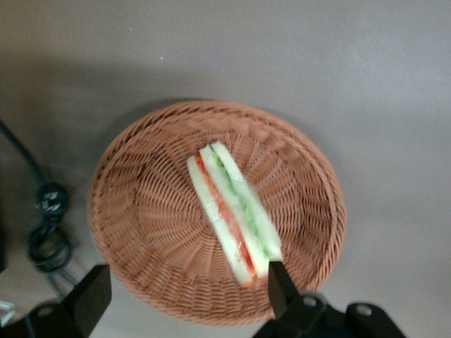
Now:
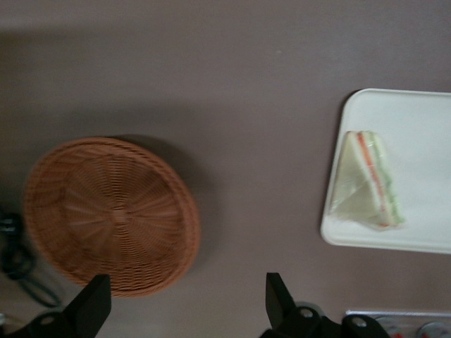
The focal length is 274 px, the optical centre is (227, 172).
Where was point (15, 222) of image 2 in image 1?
[60, 198]
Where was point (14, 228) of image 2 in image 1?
[58, 206]
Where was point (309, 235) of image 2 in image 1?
out of view
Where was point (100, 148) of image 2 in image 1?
[237, 120]
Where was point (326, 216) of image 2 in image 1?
out of view
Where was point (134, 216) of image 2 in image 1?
hidden
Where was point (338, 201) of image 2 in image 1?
out of view
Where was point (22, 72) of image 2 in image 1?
out of view
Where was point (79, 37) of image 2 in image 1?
out of view
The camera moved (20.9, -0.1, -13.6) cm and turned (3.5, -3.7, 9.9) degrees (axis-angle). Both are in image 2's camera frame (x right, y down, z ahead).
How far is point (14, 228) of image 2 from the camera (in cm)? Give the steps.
Match in image 1: (58, 206)
Lens distortion: small
Corrected for the turn = (58, 206) rotated by (-3.5, 3.7, -9.9) degrees = (89, 248)
Shift in x = 89 − 14 = 75 px
Pixels from centre = 89 − 227 = -138 px
Depth = (focal length × move right − pixels from centre × move ahead) ÷ shift = (274 × 20.9 − (-138) × (-13.6)) ÷ 75 = (5726.6 − 1876.8) ÷ 75 = 3849.8 ÷ 75 = 51.3 cm
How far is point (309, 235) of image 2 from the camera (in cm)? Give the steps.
Match in image 1: out of view, so can't triangulate
Depth by eye ≈ 48.8 cm
